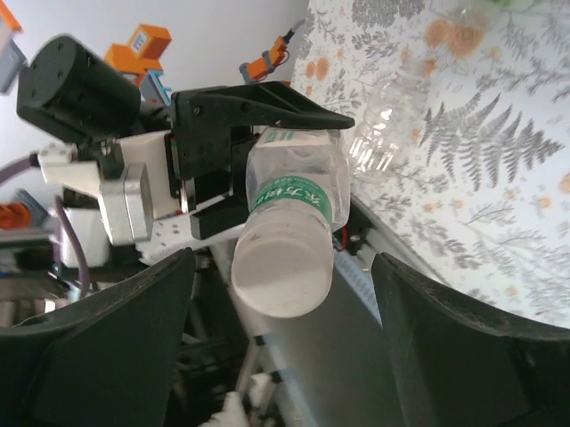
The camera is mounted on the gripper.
Measured from the camera, the green label near (289,189) is 16 cm away.
Relative to the camera, the spot at pixel (540,209) sits at a depth of 33 cm.
The distance from the green label near (289,189) to the spot at pixel (137,76) is 62 cm.
In this image, the depth of the spot at pixel (137,76) is roughly 66 cm.
Looking through the camera, the spot at pixel (405,142) is about 47 cm away.
The spot at pixel (127,318) sits 9 cm from the camera.
As the crow flies, the spot at pixel (405,142) to the spot at pixel (533,156) is 16 cm.
